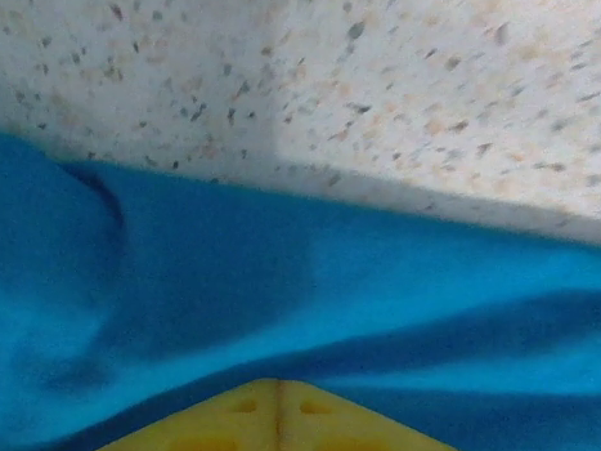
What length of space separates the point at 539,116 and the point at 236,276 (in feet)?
0.263

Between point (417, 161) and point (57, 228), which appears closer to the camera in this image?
point (57, 228)

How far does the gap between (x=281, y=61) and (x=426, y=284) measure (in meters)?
0.059

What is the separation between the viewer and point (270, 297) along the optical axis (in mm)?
108

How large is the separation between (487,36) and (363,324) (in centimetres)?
7.0

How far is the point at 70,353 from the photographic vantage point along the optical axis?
100 mm

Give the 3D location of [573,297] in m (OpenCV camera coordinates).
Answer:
(0.066, 0.017, 0.125)

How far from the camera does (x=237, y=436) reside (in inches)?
2.76

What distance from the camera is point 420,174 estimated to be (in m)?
0.119

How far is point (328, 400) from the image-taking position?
0.081m

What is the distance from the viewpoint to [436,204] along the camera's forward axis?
0.399ft

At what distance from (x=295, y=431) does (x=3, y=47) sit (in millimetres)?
94

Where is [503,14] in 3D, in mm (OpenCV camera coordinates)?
(46, -47, 115)

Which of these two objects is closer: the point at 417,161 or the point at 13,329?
the point at 13,329

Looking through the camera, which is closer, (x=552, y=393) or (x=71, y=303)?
(x=71, y=303)

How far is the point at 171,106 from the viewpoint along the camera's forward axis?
0.107 meters

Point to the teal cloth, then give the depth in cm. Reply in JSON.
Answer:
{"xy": [116, 290], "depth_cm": 10.2}

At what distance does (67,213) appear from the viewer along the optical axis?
0.099m
